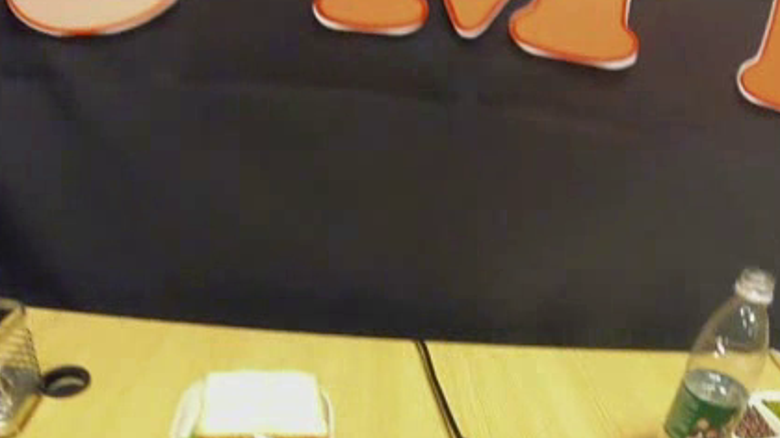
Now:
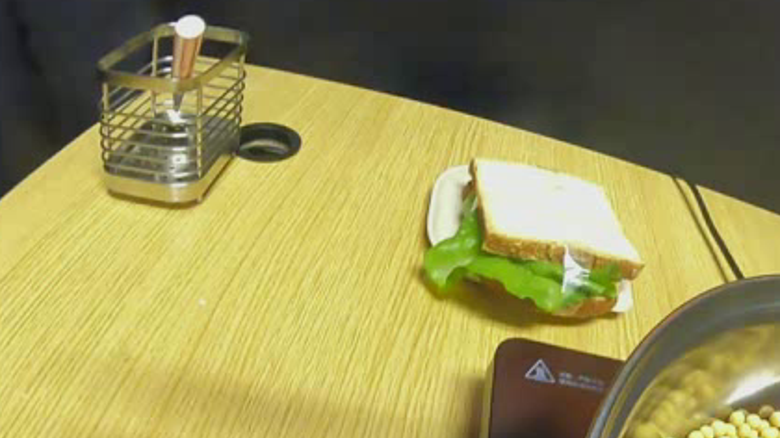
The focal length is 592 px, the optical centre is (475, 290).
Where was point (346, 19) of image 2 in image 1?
[117, 257]
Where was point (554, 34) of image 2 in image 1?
[287, 238]
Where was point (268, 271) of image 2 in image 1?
out of view
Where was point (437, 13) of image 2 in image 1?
[186, 240]
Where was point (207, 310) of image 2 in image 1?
out of view
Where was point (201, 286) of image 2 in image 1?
out of view
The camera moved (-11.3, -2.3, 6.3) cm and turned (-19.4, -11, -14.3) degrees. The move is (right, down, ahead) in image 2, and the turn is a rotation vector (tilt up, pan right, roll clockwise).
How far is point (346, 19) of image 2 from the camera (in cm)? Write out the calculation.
Same point in image 1: (117, 257)
Lens distortion: too large to triangulate
Depth by eye ≈ 49.6 cm
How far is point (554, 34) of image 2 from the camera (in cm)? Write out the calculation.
Same point in image 1: (287, 238)
Lens distortion: too large to triangulate
Depth by eye ≈ 50.0 cm
